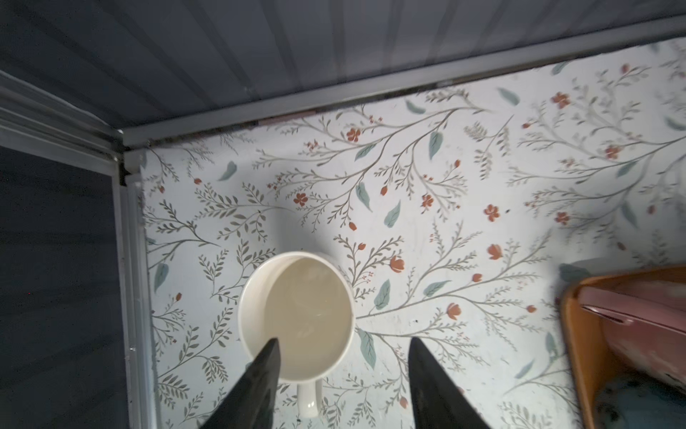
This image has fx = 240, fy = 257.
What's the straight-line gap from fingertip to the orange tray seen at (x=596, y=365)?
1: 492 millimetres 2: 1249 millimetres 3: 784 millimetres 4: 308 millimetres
4: 308 millimetres

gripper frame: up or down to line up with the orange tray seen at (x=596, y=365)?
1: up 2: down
2: down

